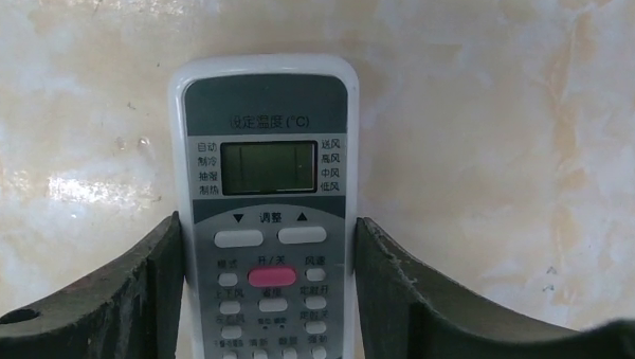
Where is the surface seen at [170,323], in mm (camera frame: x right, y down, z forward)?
(-38, 37, 118)

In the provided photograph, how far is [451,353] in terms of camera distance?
67 millimetres

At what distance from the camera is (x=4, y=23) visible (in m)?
0.123

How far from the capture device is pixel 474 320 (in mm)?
77

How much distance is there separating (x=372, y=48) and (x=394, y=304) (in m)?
0.079

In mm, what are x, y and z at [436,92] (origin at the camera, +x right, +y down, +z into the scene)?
(38, -28, 149)

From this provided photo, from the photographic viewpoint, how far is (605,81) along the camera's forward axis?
15.7 centimetres

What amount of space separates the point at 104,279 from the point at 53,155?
0.065 m

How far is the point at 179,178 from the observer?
129 millimetres

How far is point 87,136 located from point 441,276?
11.0 cm

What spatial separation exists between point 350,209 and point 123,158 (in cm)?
7.3

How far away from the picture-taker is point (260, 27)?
5.31 inches

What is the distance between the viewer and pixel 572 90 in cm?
15.6

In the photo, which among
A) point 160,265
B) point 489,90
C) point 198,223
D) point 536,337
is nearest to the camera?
point 536,337

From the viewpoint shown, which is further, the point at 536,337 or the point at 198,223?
the point at 198,223

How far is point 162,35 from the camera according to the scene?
131mm

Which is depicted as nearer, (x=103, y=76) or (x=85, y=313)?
(x=85, y=313)

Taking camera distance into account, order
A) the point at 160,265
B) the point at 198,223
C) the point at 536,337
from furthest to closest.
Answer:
the point at 198,223
the point at 160,265
the point at 536,337

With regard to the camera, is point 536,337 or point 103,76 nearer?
point 536,337

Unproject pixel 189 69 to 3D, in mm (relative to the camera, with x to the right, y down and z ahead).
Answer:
(-35, -30, 121)

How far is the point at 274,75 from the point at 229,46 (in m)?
0.023

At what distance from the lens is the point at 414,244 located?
165 millimetres

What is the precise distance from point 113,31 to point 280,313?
0.324ft
